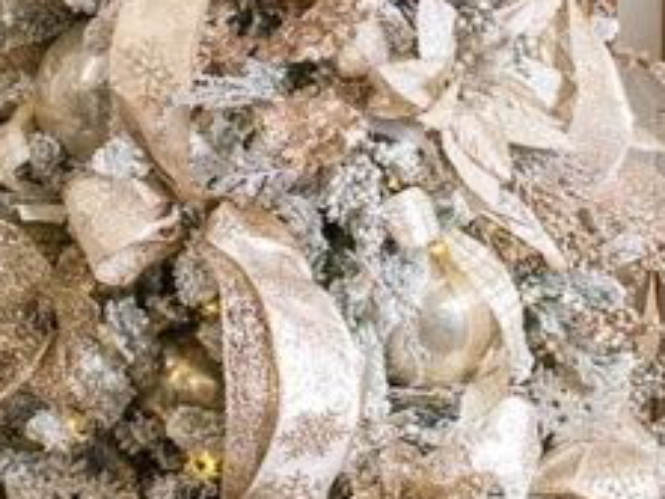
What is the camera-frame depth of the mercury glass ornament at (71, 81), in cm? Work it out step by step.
Opposite edges: (71, 28), (84, 158)
Physical span parallel to the image plane ≈ 12.1 cm
Span in the image = √((84 - 71)² + (158 - 28)²) = 131 px
Focal length ≈ 2280 px
Distance = focal length · physical span / span in the image = 2280 · 12.1 / 131 = 210.6 cm
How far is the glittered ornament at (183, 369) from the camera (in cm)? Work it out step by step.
Opposite edges: (188, 336), (188, 407)
Physical span parallel to the image plane ≈ 6.5 cm
Span in the image = 407 - 336 = 71 px
Distance = focal length · physical span / span in the image = 2280 · 6.5 / 71 = 208.7 cm
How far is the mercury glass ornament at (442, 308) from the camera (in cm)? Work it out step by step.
Opposite edges: (439, 241), (439, 392)
Physical span parallel to the image plane ≈ 14.1 cm
Span in the image = 392 - 241 = 151 px
Distance = focal length · physical span / span in the image = 2280 · 14.1 / 151 = 212.9 cm
